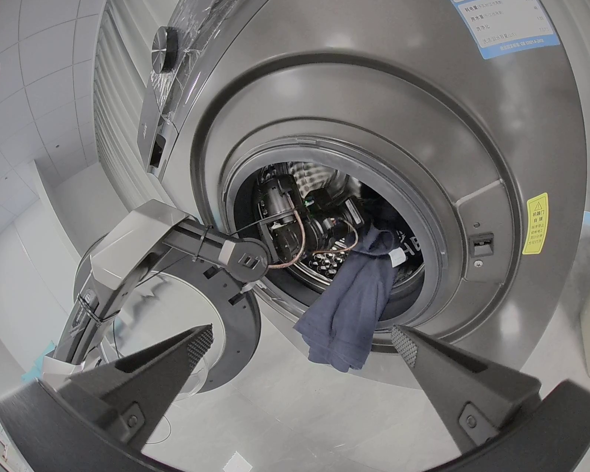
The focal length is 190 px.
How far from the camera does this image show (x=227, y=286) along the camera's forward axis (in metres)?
0.366

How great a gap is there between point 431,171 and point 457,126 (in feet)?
0.127

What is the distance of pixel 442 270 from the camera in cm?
15.9

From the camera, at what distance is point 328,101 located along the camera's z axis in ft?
0.425

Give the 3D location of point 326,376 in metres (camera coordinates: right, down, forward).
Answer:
(0.101, 0.460, 0.545)

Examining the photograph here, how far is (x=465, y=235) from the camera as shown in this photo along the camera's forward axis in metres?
0.131

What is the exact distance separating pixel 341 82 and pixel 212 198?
0.266m

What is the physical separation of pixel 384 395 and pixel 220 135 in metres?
0.669

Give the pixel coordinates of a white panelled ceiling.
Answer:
(38, 42)

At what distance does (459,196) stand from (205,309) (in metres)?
0.431

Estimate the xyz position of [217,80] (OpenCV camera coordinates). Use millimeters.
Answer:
(-79, -156, 152)

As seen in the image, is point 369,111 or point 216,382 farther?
point 216,382

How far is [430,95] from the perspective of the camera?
0.089 metres

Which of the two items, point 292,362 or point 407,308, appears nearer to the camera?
point 407,308

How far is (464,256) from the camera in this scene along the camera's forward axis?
5.50 inches

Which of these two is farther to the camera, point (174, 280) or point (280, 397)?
point (280, 397)

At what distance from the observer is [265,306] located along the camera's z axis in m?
0.465

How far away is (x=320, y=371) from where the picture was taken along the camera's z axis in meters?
0.572
